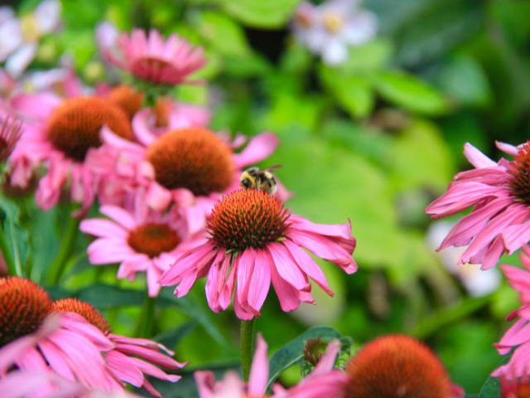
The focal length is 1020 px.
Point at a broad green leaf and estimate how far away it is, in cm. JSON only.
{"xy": [342, 196], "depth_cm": 65.3}
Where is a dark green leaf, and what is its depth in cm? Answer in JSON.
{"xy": [410, 93], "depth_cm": 81.8}
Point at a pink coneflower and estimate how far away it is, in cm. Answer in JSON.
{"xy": [261, 255], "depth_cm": 35.6}
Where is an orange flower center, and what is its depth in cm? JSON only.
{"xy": [192, 161], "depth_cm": 41.5}
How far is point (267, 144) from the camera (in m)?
0.445
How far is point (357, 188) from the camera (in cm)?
66.4
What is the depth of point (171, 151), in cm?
41.4
